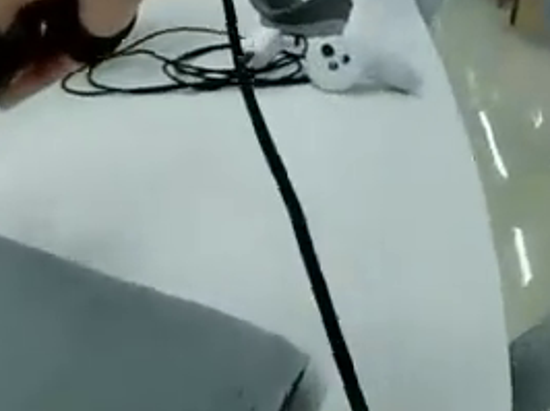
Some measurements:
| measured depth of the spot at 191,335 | 21 cm |
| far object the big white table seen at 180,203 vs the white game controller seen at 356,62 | the white game controller |
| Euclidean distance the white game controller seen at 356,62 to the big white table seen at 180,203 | 27 cm |
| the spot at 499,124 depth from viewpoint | 257 cm |
